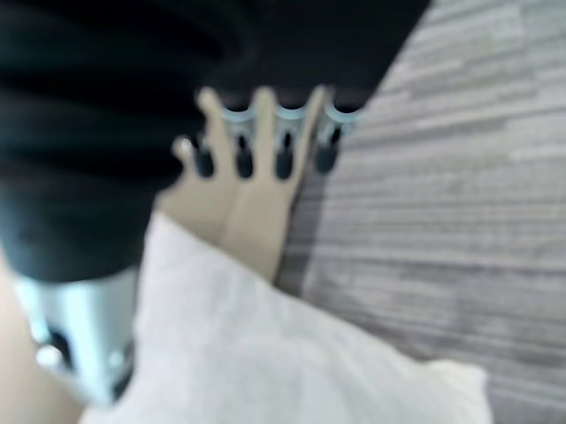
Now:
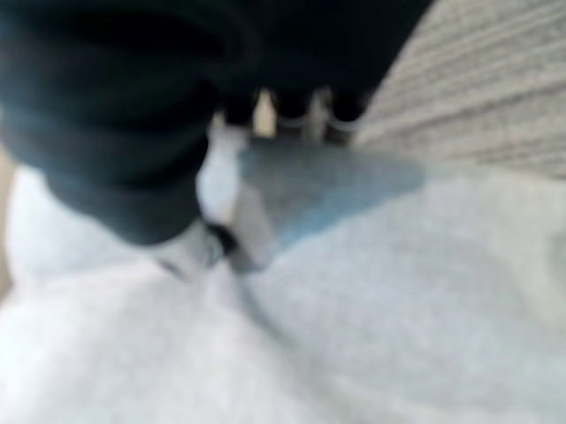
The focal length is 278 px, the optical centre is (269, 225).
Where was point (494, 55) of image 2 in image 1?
[414, 229]
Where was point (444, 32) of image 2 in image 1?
[388, 200]
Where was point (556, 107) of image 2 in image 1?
[443, 278]
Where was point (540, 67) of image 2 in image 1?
[439, 248]
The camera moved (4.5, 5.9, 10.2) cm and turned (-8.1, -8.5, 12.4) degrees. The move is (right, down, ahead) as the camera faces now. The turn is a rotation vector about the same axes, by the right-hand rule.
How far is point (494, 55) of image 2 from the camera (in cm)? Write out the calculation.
Same point in image 1: (414, 229)
Lens distortion: small
Without the rotation = (414, 229) rotated by (8.1, 8.5, -12.4) degrees = (467, 148)
Disparity in y = 148 - 55 = 93 px
Pixels from centre = 148 - 225 = -77 px
Depth = (focal length * move down - pixels from centre * move ahead) / disparity = (278 * 5.9 - (-77) * 10.2) / 93 = (1640.2 - (-785.4)) / 93 = 2425.6 / 93 = 26.1 cm
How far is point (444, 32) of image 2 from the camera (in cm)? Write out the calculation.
Same point in image 1: (388, 200)
Lens distortion: small
Without the rotation = (388, 200) rotated by (8.1, 8.5, -12.4) degrees = (431, 123)
Disparity in y = 123 - 32 = 91 px
Pixels from centre = 123 - 225 = -102 px
Depth = (focal length * move down - pixels from centre * move ahead) / disparity = (278 * 5.9 - (-102) * 10.2) / 91 = (1640.2 - (-1040.4)) / 91 = 2680.6 / 91 = 29.5 cm
